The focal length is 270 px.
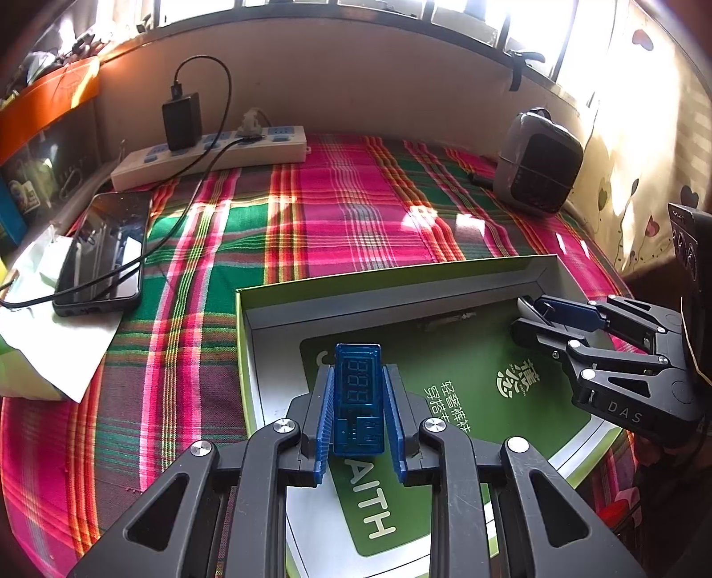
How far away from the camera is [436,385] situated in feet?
0.470

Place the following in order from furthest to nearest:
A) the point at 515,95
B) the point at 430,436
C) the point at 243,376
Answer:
the point at 515,95 > the point at 243,376 > the point at 430,436

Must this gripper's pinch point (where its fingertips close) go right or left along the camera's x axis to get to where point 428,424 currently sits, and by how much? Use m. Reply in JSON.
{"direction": "right", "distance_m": 0.024}

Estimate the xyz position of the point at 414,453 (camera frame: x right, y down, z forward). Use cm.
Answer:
(1.8, 4.6, 7.2)

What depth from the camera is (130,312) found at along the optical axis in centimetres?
13.9

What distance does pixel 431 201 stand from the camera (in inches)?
10.70

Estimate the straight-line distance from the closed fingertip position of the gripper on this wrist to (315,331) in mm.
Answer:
36

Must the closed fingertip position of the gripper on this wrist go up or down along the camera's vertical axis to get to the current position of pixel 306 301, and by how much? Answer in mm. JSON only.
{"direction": "up", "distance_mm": 35}

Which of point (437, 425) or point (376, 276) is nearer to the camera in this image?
point (437, 425)

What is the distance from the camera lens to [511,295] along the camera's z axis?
0.195 meters

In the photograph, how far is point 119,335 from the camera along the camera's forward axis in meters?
0.128

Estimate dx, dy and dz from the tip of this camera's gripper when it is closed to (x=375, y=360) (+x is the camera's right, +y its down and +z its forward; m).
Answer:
(0.010, -0.007, -0.003)

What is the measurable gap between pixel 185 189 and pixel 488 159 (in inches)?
19.36

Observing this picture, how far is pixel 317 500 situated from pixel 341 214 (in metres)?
0.207

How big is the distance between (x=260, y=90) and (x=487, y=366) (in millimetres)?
442

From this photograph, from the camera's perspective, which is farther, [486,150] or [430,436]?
[486,150]

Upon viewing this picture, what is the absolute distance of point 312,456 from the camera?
0.071m

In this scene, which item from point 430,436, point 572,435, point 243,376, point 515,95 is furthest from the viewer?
point 515,95

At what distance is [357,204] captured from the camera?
0.242m

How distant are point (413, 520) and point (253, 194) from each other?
0.275 m

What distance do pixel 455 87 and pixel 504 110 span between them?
110 millimetres

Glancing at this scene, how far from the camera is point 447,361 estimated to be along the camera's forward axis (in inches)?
6.03

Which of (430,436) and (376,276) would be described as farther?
(376,276)

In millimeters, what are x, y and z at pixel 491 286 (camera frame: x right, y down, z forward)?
(100, -11, 184)

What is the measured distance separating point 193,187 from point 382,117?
0.305 metres

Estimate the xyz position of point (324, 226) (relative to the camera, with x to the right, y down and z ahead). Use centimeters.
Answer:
(-2.4, -6.0, 21.1)

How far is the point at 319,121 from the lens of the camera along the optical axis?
1.172 feet
